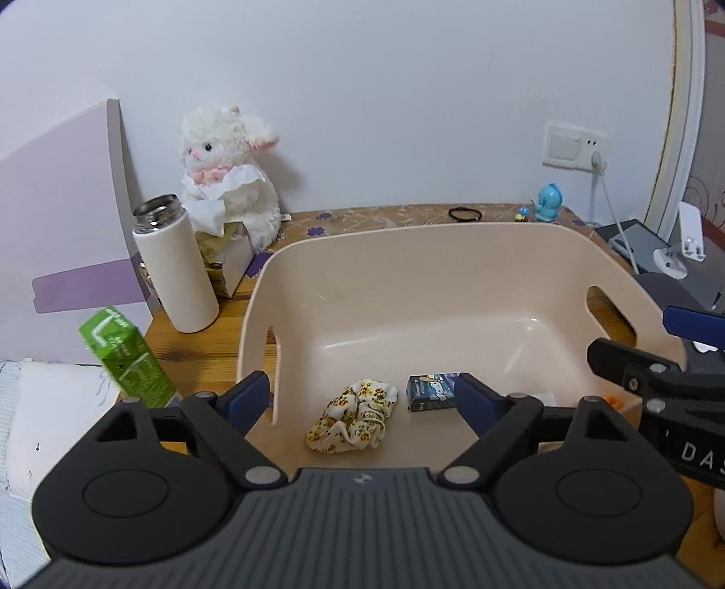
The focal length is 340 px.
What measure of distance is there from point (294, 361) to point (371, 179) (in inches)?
15.62

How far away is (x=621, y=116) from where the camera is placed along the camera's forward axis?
1.612ft

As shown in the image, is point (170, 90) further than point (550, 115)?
No

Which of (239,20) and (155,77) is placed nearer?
(239,20)

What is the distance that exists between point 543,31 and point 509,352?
1.848 feet

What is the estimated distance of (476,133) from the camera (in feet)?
1.742

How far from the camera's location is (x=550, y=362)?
0.306 metres

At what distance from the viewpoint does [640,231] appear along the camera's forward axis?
0.599 m

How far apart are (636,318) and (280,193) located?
1.841 ft

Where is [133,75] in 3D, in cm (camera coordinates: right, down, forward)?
(-39.9, -38.2, 38.9)

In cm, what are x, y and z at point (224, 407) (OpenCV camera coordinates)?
(-4.7, 3.8, 10.3)

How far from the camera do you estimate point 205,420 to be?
7.9 centimetres

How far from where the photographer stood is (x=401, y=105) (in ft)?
1.627

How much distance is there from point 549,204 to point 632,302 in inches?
14.86

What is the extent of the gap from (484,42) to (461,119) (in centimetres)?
15.3

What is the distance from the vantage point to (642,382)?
10.9 centimetres

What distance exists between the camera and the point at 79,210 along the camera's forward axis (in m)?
0.447

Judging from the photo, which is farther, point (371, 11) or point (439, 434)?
point (371, 11)

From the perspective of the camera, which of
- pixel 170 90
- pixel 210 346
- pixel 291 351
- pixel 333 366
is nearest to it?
pixel 291 351

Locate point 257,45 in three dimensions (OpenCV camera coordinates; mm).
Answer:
(-167, -393, 407)

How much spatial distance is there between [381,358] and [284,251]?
0.457ft

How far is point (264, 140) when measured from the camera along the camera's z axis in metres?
0.432

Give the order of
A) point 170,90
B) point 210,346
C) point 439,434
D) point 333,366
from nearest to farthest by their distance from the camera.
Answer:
point 439,434, point 333,366, point 210,346, point 170,90
